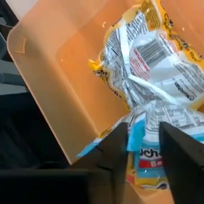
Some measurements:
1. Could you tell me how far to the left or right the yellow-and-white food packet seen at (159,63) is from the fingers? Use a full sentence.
The lateral offset of the yellow-and-white food packet seen at (159,63) from the gripper fingertips is 1.7 cm right.
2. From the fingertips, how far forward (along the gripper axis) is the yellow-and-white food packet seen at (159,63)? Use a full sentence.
The fingertips would come level with the yellow-and-white food packet seen at (159,63) after a forward move of 8.1 cm.
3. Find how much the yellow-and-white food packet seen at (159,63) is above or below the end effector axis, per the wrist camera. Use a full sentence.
According to the wrist camera, the yellow-and-white food packet seen at (159,63) sits relative to the claw's center line at 2.7 cm up.
